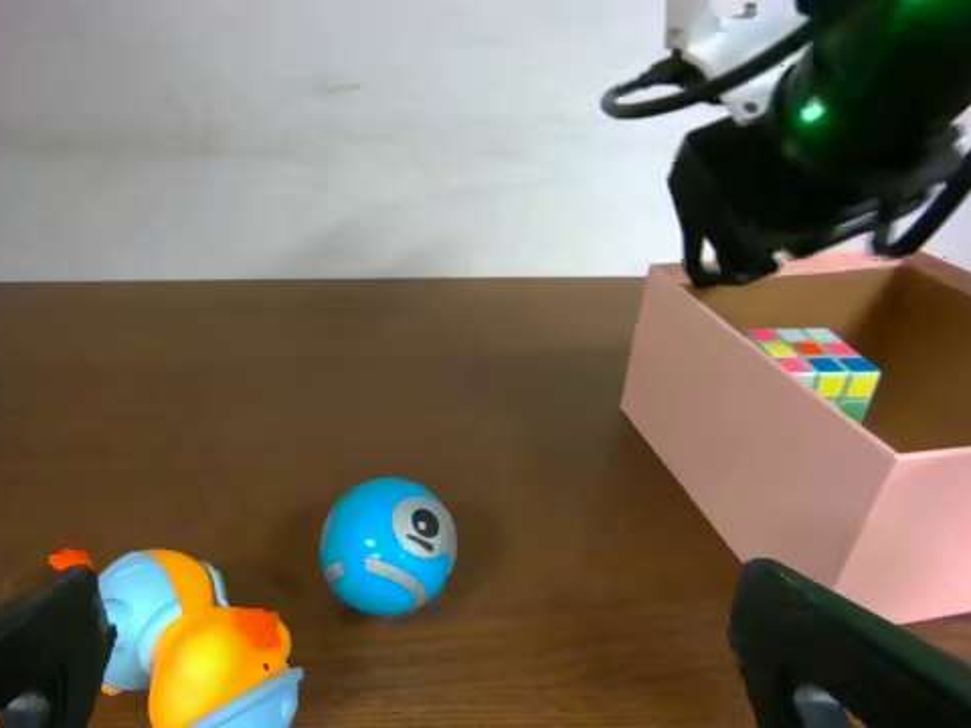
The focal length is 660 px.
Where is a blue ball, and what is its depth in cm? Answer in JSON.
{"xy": [391, 547], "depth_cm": 25.9}
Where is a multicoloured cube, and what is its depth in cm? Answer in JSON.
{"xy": [820, 365], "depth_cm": 37.3}
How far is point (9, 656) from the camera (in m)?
0.073
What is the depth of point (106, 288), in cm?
59.7
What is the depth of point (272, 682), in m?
0.220
